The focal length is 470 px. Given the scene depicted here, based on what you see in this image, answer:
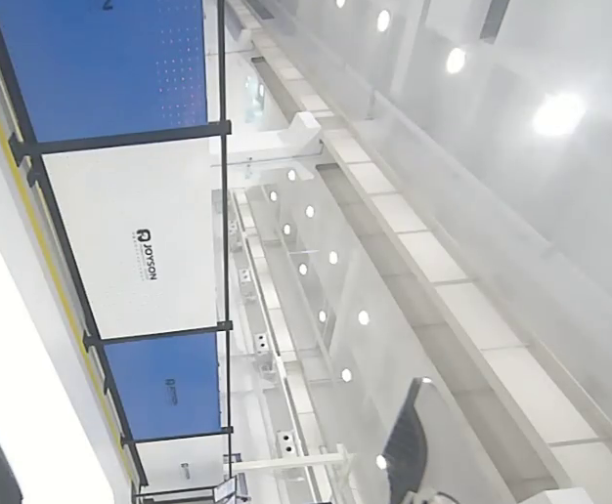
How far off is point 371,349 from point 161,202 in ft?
13.593

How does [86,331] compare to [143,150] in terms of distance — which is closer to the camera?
[143,150]

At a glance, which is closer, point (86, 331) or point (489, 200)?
point (86, 331)

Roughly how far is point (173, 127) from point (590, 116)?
10.285ft

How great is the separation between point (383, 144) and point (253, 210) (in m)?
2.628

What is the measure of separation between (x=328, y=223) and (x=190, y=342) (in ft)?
15.023

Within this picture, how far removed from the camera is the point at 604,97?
3.927 metres

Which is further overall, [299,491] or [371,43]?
[371,43]

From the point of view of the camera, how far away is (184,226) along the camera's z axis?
233.1cm

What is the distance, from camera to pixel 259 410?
612.3cm

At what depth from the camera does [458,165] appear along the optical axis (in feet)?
16.755

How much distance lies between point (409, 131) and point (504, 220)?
1693mm

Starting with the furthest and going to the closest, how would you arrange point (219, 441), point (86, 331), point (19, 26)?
point (219, 441)
point (86, 331)
point (19, 26)

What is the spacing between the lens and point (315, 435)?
19.977ft

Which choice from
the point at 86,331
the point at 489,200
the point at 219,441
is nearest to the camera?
the point at 86,331

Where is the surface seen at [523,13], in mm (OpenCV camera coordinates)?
(1639, -1836, 4598)

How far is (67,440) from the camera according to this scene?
0.571 m

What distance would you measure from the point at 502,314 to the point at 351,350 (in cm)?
224.6

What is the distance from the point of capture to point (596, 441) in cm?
349.0

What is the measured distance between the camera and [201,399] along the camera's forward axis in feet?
9.981

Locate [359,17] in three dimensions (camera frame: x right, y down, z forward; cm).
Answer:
(54.6, -285.4, 670.1)

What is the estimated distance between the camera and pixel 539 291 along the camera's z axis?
4.195 metres

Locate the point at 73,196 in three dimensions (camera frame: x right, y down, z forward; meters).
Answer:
(-1.135, -0.298, 2.098)
